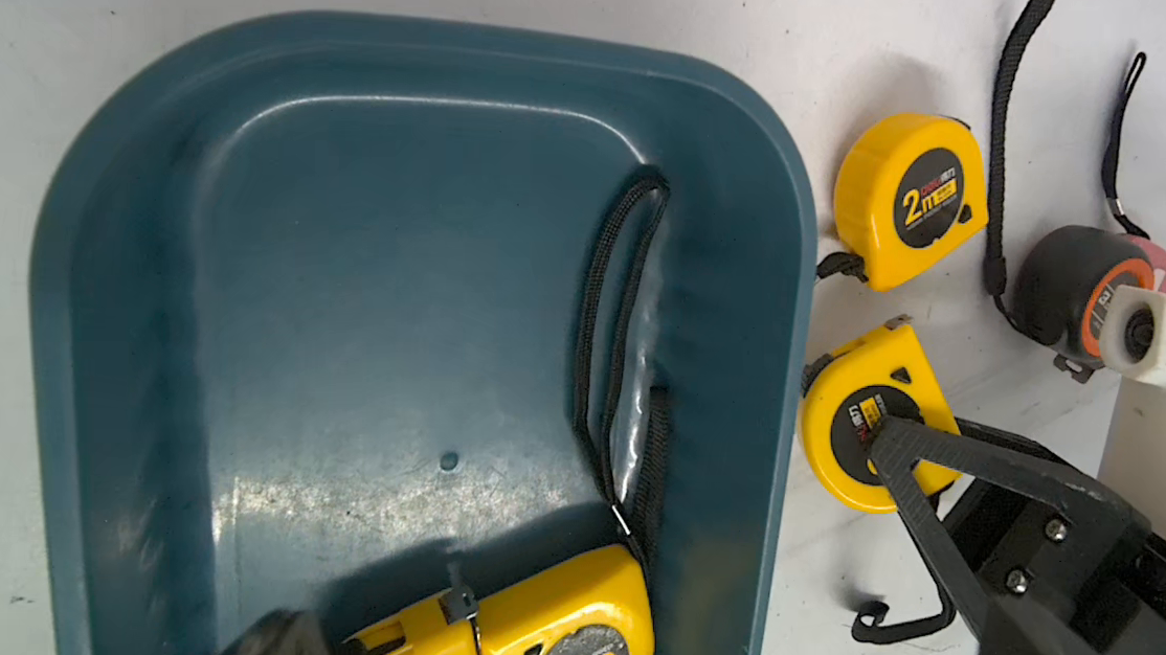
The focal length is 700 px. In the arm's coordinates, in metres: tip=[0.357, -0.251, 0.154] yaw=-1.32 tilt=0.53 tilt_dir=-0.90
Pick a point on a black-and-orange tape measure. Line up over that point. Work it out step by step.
Black-and-orange tape measure: at (1071, 285)
Spot straight below the gripper: (409, 308)
Gap right in the picture ≈ 0.272 m
Gap up in the picture ≈ -0.027 m (as if seen from straight overhead; perspective puts the point's pixel above the landing spot)
Picture right, in the arm's axes = (cos(yaw), sin(yaw)) = (cos(-1.32), sin(-1.32)) = (0.248, -0.969)
Picture up, in the arm's axes = (-sin(yaw), cos(yaw)) = (0.969, 0.248)
Move = gap right × picture right + gap up × picture up = 0.272 × (0.248, -0.969) + (-0.027) × (0.969, 0.248) = (0.041, -0.270) m
New position = tip + move = (0.357, -0.251) + (0.041, -0.270) = (0.398, -0.521) m
Length of the move = √(0.041² + (-0.270)²) = 0.273 m
Already lined up (within 0.02 m)? 0.273 ≥ 0.02, so no
